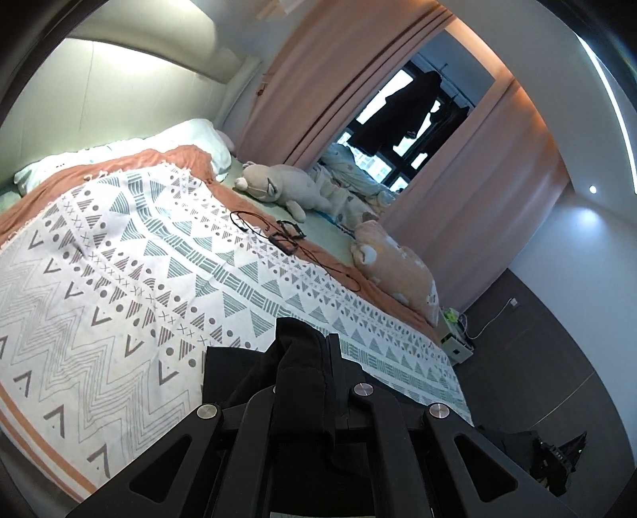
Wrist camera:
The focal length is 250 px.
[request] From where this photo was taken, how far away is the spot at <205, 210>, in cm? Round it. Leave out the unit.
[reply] 72
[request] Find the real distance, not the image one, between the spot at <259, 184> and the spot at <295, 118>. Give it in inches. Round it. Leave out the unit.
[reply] 24
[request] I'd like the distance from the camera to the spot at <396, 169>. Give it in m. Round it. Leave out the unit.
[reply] 2.23
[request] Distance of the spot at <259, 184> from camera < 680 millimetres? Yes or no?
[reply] no
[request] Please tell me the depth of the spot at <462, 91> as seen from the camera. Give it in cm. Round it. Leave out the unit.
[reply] 142
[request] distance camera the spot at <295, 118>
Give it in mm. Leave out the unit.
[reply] 1259
